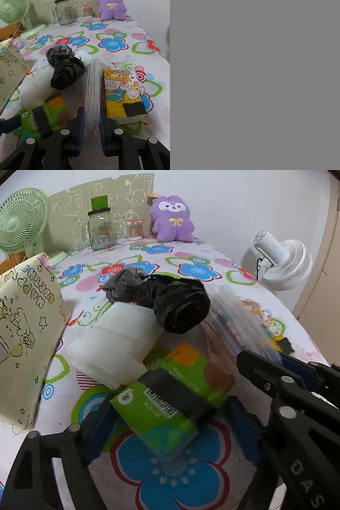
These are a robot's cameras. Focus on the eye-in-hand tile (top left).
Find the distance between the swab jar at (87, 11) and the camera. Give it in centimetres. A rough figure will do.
Close to 49 centimetres.
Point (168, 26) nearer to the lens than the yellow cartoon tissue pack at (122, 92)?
no
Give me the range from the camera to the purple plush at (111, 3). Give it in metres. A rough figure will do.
Maybe 0.40 metres.
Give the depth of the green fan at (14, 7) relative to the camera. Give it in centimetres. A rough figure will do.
35 centimetres or so.
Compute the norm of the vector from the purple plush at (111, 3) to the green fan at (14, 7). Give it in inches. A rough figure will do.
Roughly 18 inches.
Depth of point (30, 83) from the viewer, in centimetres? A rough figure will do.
The camera is 19 centimetres from point (30, 83).
